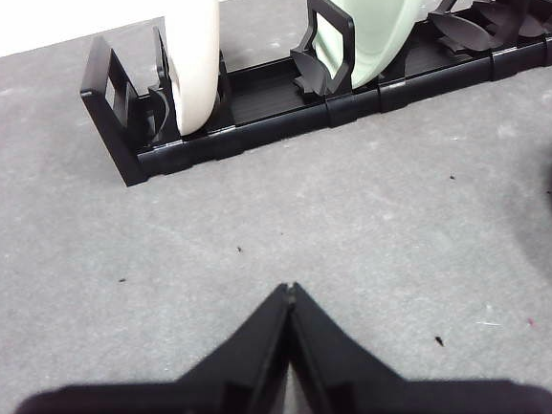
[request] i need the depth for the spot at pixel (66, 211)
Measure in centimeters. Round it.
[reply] 33 centimeters.
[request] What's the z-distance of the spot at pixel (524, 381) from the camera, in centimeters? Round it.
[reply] 18 centimeters.
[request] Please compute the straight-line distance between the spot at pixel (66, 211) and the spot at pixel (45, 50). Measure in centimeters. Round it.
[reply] 43 centimeters.
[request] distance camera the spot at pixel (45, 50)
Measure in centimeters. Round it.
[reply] 64 centimeters.
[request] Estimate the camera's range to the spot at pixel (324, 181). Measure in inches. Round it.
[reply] 12 inches.
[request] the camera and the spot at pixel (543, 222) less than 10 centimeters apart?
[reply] No.
